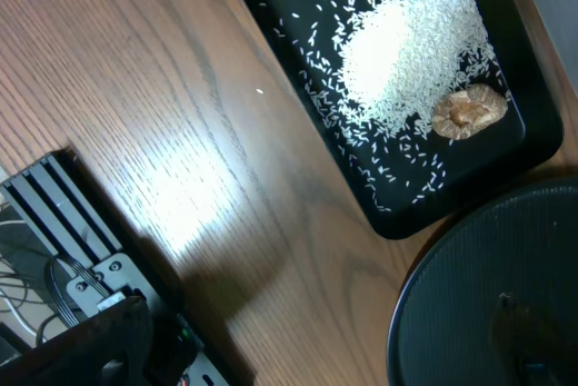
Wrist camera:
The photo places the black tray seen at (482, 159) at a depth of 34.9 cm.
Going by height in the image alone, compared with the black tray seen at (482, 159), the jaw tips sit lower.
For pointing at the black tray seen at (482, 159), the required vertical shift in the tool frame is down.
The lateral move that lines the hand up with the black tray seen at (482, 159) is 15.6 cm right.
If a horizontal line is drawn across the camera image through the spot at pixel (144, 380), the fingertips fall above it.
